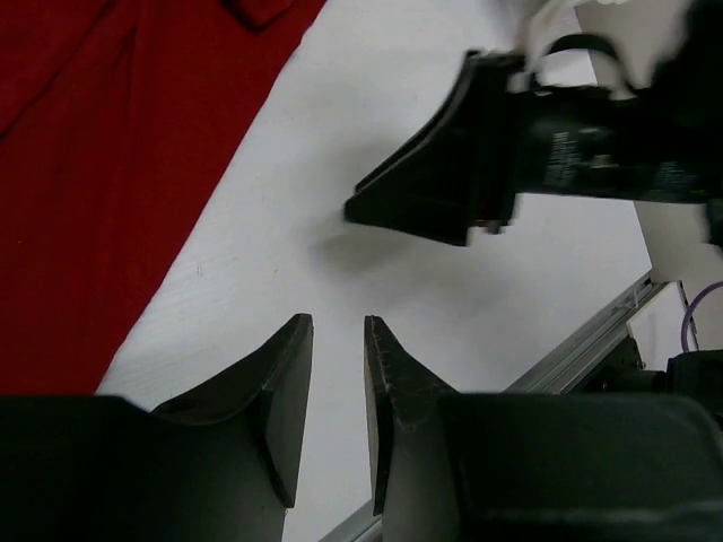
farther from camera: the spot at (165, 146) or the spot at (689, 219)?
The spot at (689, 219)
farther from camera: the spot at (93, 267) or the spot at (660, 313)?
The spot at (660, 313)
farther from camera: the spot at (155, 521) or the spot at (177, 123)?
The spot at (177, 123)
Distance between the spot at (689, 219) and the spot at (155, 521) please
Give it in mm.
802 millimetres
What depth does the camera see the spot at (124, 199) at, in mm?
260 millimetres
Tell me the distance between the spot at (660, 313) and the spot at (124, 199). Give it in mm.
717 millimetres
